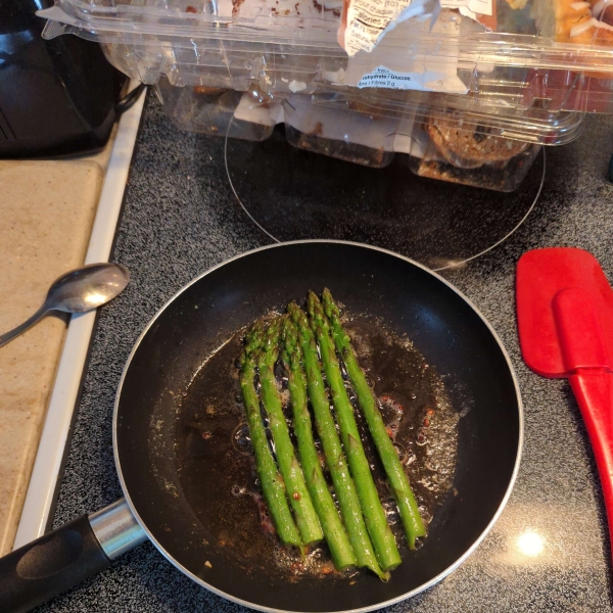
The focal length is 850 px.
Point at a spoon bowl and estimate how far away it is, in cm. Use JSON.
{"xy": [87, 287], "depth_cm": 55.6}
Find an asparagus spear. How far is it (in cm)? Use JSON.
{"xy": [352, 442], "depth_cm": 50.8}
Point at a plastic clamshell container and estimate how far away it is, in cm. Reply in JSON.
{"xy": [381, 132], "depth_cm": 60.2}
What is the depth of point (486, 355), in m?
0.532
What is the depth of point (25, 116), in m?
0.575
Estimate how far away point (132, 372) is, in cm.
51.9
